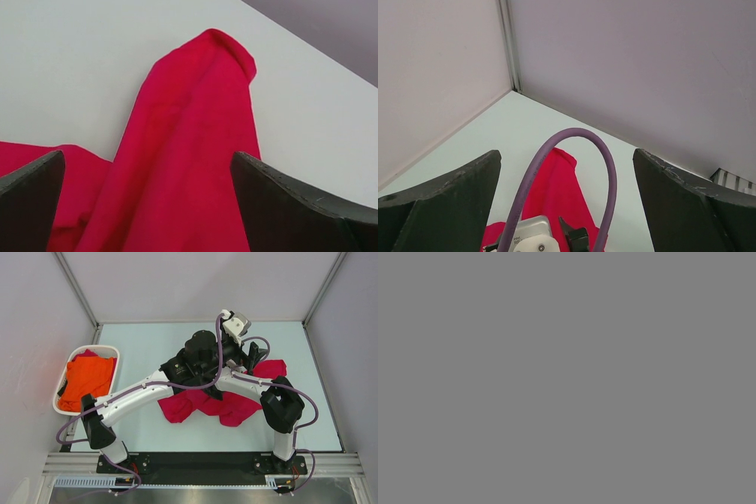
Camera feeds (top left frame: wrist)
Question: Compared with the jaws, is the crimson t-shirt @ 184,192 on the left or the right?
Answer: right

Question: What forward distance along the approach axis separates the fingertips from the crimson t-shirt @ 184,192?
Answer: around 4.7 cm

